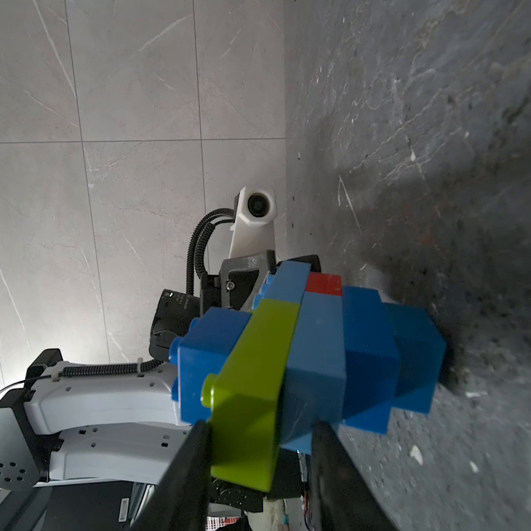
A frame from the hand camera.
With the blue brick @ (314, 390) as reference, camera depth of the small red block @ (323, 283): farther.
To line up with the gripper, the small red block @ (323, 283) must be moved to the left in this image.
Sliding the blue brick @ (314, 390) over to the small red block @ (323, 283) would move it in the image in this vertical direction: up.
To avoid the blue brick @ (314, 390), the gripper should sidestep left.
